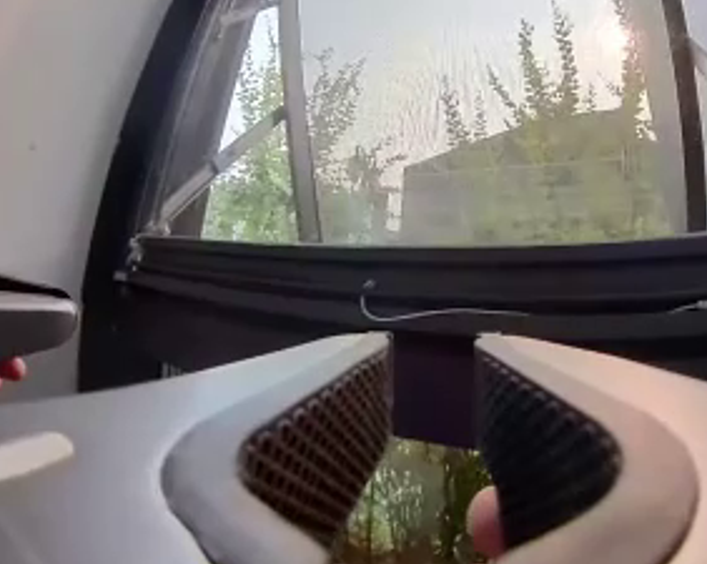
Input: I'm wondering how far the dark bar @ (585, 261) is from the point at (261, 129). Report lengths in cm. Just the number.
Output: 60.1
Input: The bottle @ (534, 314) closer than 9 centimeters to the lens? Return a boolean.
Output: not in view
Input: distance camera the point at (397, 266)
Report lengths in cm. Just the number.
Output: 27.7
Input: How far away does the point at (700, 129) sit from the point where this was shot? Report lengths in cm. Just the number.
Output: 33.3
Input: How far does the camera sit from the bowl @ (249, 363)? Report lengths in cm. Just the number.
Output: no bowl visible
